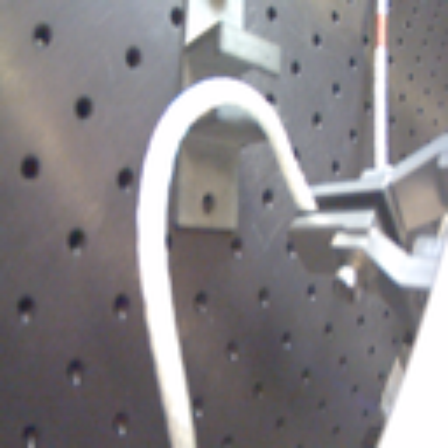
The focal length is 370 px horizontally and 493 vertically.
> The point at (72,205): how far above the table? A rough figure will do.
0 cm
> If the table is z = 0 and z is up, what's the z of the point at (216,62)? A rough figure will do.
2 cm
